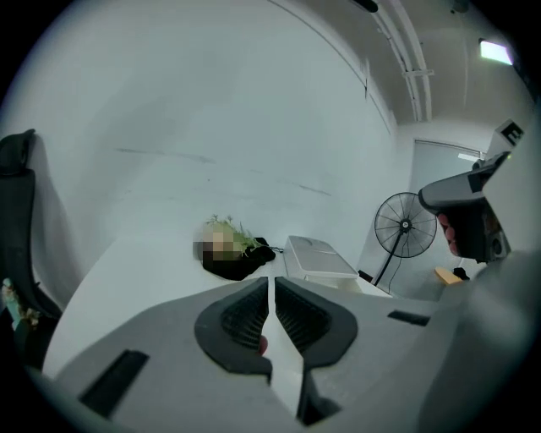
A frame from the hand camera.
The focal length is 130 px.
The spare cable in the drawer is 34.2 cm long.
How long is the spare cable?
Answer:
34.2 cm
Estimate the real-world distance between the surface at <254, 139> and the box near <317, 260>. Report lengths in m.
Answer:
About 0.486 m.
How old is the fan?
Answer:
I can't tell its age from the photo.
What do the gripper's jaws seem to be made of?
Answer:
They look like black plastic or rubber.
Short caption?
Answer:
Gripper view of a white-walled room
